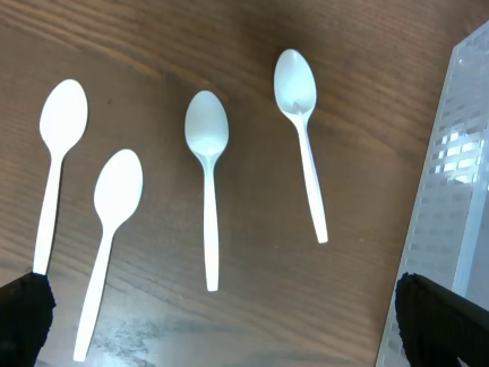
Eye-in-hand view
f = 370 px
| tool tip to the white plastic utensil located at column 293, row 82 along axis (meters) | 0.25 |
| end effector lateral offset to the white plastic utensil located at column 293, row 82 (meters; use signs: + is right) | 0.06 |
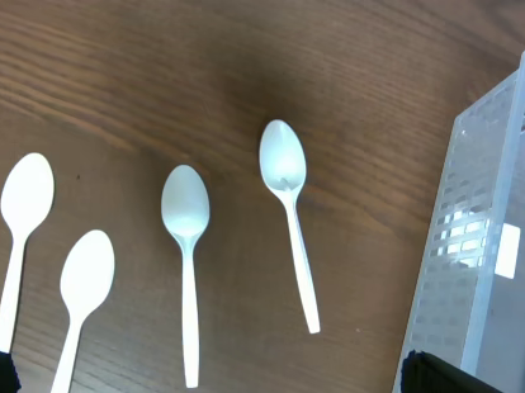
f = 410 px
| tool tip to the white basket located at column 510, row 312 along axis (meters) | 0.20 |
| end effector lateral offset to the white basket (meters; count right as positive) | 0.25 |
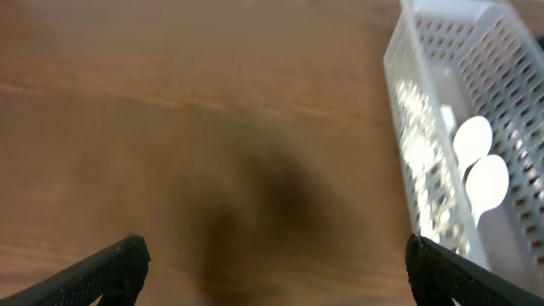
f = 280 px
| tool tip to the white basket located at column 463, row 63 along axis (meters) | 0.32 |
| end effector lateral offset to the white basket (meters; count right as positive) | 0.26 |
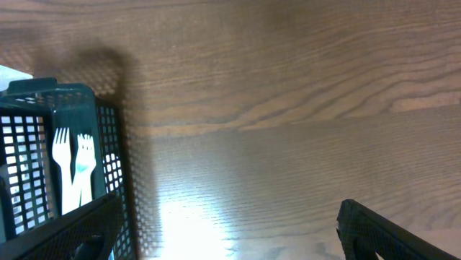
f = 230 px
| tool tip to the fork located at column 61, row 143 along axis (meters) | 0.23 |
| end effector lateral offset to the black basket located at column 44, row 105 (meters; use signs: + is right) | -0.25 |
